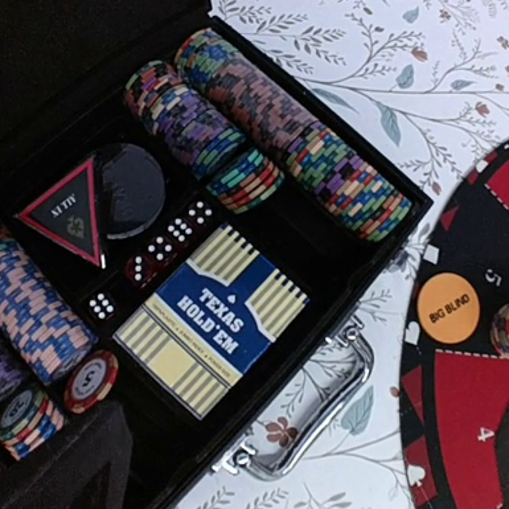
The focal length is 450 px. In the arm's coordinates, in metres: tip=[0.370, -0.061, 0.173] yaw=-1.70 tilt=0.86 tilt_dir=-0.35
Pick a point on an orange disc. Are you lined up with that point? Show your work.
Orange disc: at (448, 302)
Going straight down, the gripper lands at: (248, 402)
Gap right in the picture ≈ 0.138 m
Gap up in the picture ≈ 0.061 m
Picture right, in the arm's axes = (cos(yaw), sin(yaw)) = (cos(-1.70), sin(-1.70)) = (-0.129, -0.992)
Picture up, in the arm's axes = (-sin(yaw), cos(yaw)) = (0.992, -0.129)
Move = gap right · picture right + gap up · picture up = 0.138 · (-0.129, -0.992) + 0.061 · (0.992, -0.129) = (0.043, -0.145) m
Target = tip + move = (0.370, -0.061) + (0.043, -0.145) = (0.413, -0.206) m
Distance to move = √(0.043² + (-0.145)²) = 0.151 m
Lined up (within 0.02 m)? 0.151 ≥ 0.02, so no
